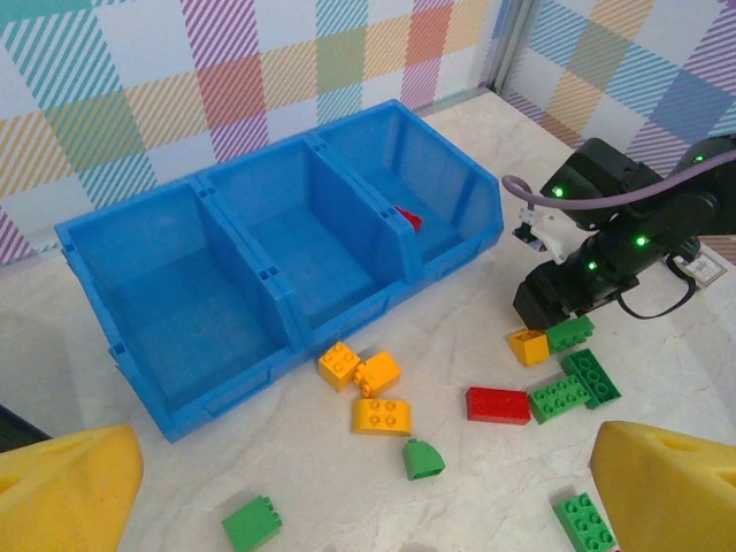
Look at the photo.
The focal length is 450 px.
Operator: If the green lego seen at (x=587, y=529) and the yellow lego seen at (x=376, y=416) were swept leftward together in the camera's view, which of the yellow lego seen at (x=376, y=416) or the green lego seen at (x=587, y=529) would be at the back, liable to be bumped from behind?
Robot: the green lego
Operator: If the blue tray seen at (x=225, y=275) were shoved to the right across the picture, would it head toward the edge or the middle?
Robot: the middle
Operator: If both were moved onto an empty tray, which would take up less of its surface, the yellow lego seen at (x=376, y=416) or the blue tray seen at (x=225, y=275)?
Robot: the yellow lego
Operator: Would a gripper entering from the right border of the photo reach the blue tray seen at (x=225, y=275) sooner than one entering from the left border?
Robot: no
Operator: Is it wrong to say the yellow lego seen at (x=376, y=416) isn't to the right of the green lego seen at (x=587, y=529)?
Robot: no
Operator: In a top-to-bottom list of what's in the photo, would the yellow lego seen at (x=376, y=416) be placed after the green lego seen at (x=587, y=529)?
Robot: no
